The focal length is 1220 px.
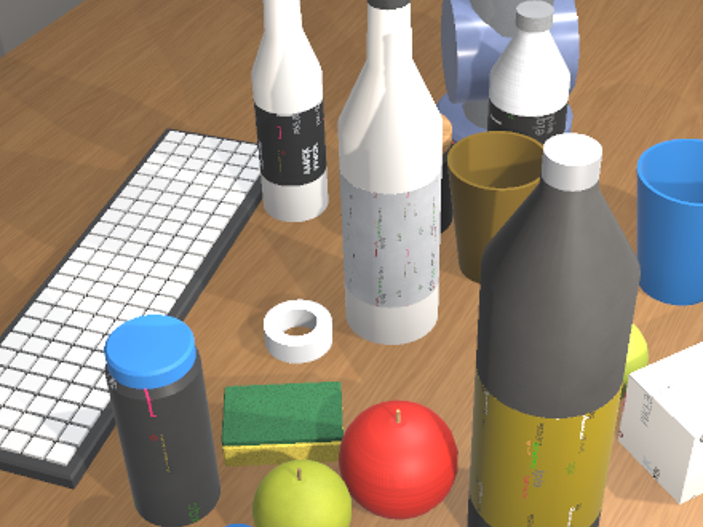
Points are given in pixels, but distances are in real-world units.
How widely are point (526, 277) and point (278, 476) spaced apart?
0.790 feet

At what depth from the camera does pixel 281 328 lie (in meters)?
0.987

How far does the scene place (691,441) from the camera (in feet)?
2.642

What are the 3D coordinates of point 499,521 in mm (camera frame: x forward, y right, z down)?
(775, 94, 165)

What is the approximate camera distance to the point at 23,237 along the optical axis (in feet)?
3.606

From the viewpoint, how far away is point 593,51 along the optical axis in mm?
1320

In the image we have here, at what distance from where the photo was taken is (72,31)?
4.570 feet

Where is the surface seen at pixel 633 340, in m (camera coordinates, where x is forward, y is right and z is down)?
(0.889, 0.205, 0.056)

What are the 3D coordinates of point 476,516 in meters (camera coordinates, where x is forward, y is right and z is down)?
(0.798, 0.082, 0.166)

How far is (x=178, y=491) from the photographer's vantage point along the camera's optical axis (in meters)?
0.809

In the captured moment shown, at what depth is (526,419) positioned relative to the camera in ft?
2.315

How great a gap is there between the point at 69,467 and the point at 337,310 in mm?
262

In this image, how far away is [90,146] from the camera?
121.0cm

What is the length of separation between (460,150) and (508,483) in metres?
0.344

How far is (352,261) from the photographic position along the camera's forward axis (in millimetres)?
940
